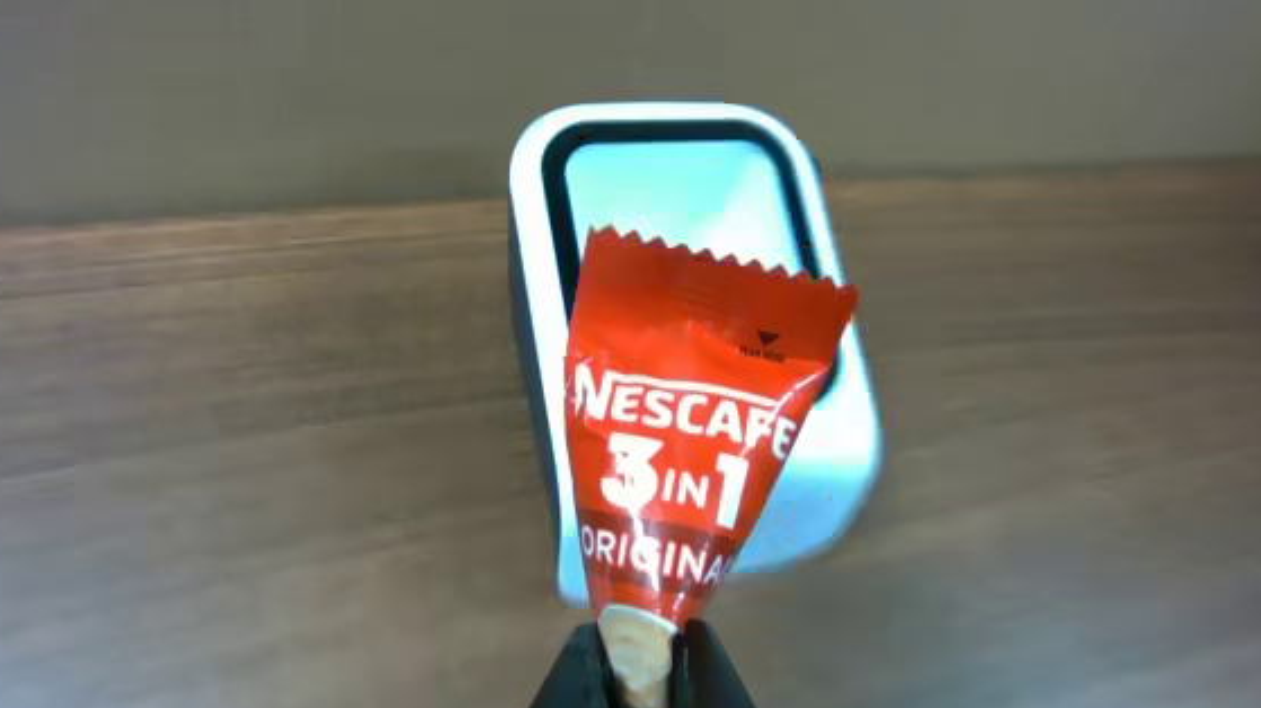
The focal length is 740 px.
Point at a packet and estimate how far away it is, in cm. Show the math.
Position in the image: (704, 337)
Edge pixels: (620, 692), (724, 258)
Size in the image = √((724 − 620)² + (692 − 258)²) = 446 px
Actual size ≈ 5.6 cm
Distance = focal length × actual size / size in the image = 740 × 5.6 / 446 = 9.3 cm
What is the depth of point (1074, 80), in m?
0.350
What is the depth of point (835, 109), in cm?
32.8
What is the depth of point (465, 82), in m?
0.265
